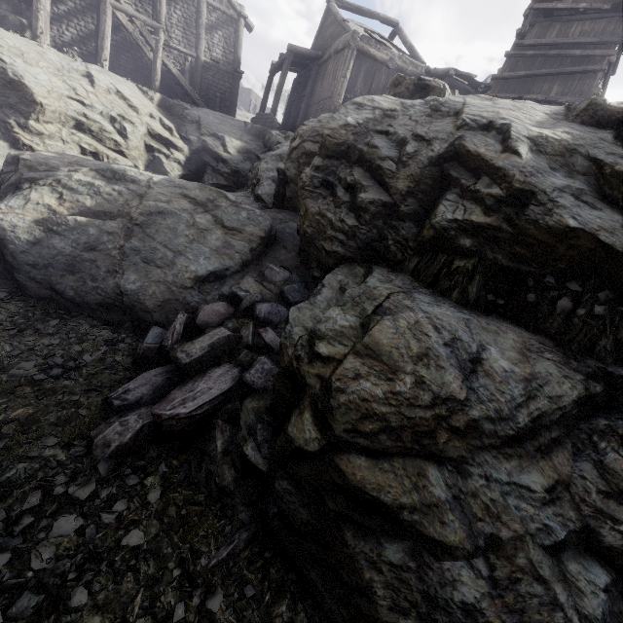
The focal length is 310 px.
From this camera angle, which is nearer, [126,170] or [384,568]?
[384,568]

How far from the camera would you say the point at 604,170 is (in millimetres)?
4160

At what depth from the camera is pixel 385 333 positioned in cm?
353

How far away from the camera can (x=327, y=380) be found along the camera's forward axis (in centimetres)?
347

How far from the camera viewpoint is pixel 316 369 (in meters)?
3.56

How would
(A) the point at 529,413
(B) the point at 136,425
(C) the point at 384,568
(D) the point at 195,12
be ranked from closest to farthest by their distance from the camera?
(C) the point at 384,568
(A) the point at 529,413
(B) the point at 136,425
(D) the point at 195,12

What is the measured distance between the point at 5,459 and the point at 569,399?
6.69 meters

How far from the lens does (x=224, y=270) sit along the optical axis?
23.8 ft

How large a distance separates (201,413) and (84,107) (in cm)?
1424

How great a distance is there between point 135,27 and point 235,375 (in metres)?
22.4

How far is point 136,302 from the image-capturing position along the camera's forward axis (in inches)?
262

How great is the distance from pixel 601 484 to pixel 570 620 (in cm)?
127

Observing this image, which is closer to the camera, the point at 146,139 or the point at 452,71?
the point at 146,139

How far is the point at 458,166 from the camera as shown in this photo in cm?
506

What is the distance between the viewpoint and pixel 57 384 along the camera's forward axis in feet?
16.3

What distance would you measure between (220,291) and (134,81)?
1893 cm

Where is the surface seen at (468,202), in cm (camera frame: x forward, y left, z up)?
(461, -233, 161)

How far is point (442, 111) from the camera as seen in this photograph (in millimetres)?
5844

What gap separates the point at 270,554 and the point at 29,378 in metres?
4.54

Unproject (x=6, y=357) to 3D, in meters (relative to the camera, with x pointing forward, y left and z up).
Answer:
(5.14, 5.04, -0.76)

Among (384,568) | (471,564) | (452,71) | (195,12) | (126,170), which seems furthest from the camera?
(195,12)

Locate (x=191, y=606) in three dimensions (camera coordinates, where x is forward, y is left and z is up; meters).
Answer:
(3.13, 1.21, -2.97)

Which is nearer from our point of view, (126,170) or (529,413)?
(529,413)
